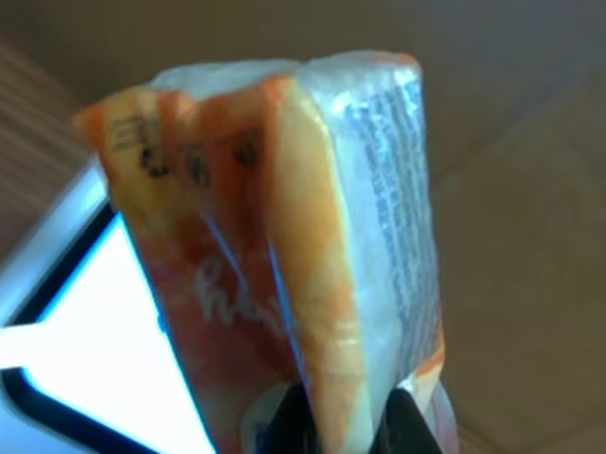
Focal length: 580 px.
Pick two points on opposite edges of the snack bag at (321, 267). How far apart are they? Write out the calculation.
Physical span ≈ 4.5 cm
Opposite edges: (152, 284), (435, 256)
Span in pixels = √((435 - 152)² + (284 - 256)²) = 284 px
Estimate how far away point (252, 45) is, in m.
0.233
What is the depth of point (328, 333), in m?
0.075
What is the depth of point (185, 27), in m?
0.238
